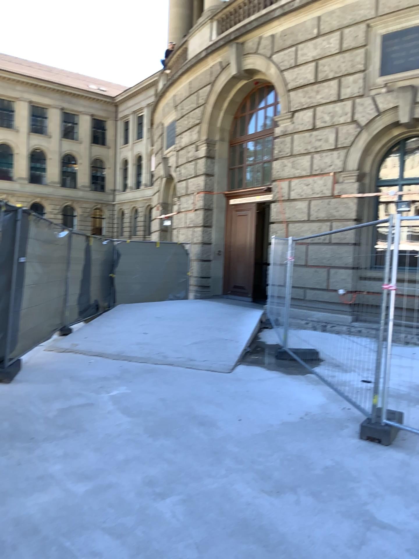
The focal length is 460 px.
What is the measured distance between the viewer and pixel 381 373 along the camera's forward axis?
13.5 ft

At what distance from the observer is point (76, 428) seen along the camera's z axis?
3.91 metres

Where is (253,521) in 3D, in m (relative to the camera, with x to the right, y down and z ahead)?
(0.24, 1.39, 2.64)

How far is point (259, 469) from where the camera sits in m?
3.33

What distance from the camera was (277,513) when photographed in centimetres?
275

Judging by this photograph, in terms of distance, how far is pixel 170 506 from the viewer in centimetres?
275

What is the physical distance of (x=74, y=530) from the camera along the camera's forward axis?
2471 millimetres

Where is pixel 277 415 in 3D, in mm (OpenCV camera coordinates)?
(656, 1346, 4562)

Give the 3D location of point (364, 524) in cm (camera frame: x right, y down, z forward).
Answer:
(89, 143, 270)

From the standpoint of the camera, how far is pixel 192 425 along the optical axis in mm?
4113

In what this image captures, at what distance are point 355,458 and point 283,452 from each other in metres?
0.56

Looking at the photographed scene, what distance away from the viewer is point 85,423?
4.02m

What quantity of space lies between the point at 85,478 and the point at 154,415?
4.37 feet

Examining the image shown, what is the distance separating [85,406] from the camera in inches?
176
